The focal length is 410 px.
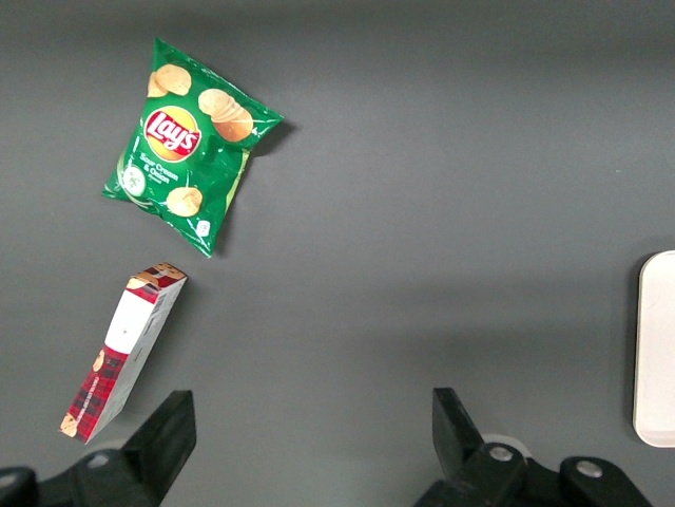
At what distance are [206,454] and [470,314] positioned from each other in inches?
17.37

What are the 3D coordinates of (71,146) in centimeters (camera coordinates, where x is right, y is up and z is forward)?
(-36.7, 15.3, 55.2)

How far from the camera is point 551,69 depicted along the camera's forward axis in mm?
493

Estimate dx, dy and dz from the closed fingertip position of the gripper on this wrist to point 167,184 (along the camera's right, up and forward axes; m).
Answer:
(-0.192, 0.140, 0.315)

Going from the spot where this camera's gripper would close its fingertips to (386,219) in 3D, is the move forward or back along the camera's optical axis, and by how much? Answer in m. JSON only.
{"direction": "forward", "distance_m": 0.372}

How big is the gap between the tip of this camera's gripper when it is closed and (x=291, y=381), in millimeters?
440

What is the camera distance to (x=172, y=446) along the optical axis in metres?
0.13

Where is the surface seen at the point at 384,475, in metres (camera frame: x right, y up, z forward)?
(0.064, -0.316, 0.595)

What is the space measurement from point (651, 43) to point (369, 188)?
14.51 inches

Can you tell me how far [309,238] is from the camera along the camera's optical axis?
0.55m

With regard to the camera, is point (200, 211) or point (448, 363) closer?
point (200, 211)

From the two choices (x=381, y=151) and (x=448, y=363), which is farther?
(x=448, y=363)

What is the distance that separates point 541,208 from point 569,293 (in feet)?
0.39

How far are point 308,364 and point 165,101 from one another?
1.245 ft

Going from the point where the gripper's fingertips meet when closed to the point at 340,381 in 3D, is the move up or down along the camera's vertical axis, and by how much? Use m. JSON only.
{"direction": "down", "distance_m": 0.120}

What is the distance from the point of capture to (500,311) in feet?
1.78

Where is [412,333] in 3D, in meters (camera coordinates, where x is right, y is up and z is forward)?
(0.098, -0.101, 0.557)

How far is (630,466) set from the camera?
22.17 inches

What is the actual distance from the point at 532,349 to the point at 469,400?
0.362 feet

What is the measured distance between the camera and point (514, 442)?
570 mm

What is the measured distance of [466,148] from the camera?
1.688 feet

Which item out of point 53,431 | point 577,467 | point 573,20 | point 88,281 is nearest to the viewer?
point 577,467

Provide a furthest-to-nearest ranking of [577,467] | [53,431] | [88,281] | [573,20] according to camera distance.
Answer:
[53,431] → [88,281] → [573,20] → [577,467]

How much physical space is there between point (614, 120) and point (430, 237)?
0.26 meters

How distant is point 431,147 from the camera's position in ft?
1.70

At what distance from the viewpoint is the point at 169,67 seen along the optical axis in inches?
18.56

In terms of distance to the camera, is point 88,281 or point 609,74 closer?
point 609,74
